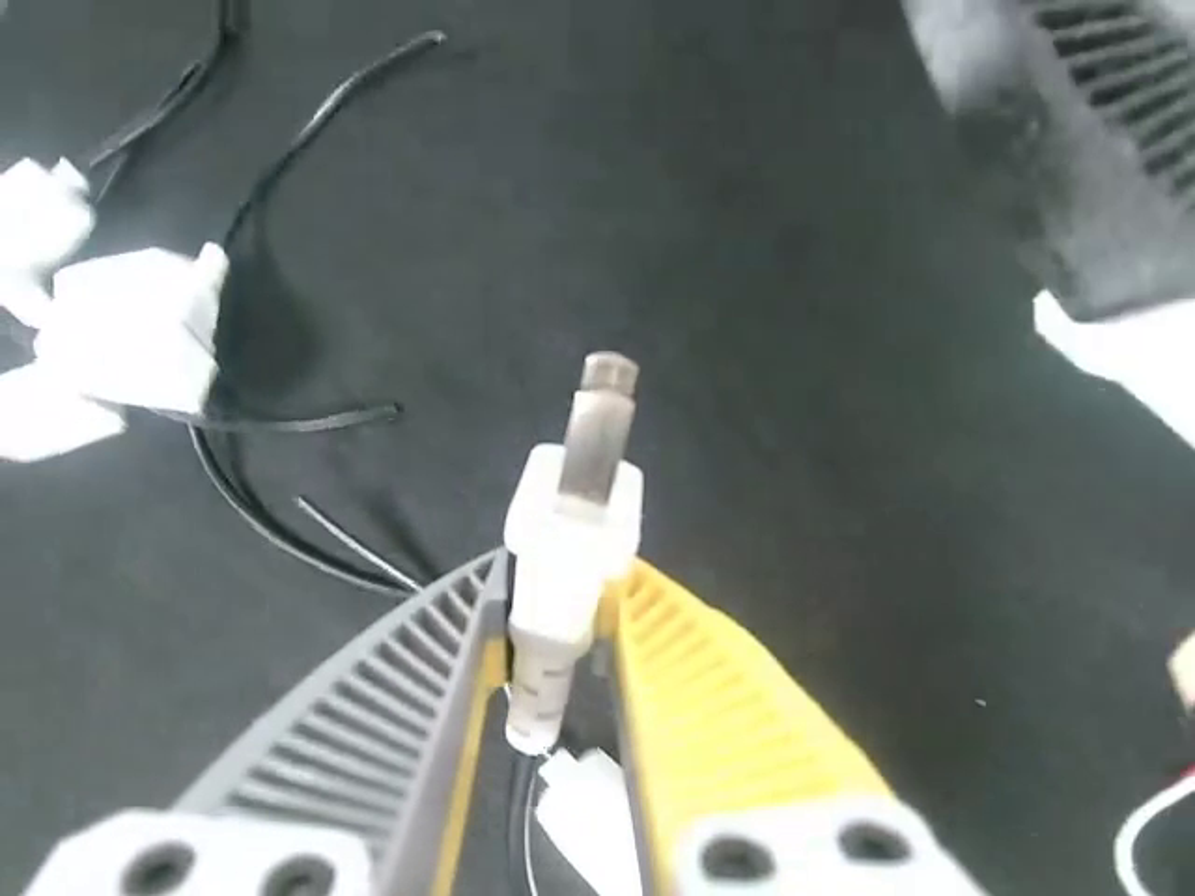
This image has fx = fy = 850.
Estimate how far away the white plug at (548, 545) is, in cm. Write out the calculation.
Actual size ≈ 1.8 cm
Edge pixels: (507, 530), (624, 574)
Size in pixels = √((624 - 507)² + (574 - 530)²) = 125 px
Distance from the camera = focal length · actual size / size in pixels = 850 · 1.8 / 125 = 12.2 cm
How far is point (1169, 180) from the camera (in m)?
0.095
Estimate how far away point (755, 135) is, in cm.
29.4
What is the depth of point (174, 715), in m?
0.325
